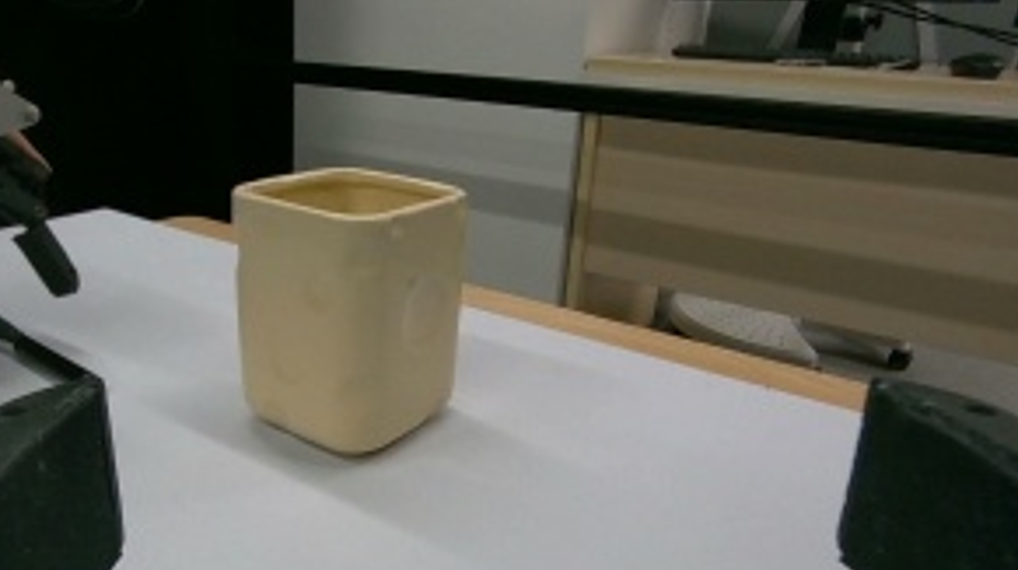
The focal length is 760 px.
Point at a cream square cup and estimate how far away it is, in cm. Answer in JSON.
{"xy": [348, 229], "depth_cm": 28.5}
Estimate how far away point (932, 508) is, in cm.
8.2
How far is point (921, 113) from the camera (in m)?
0.919
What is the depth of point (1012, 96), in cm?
98.3
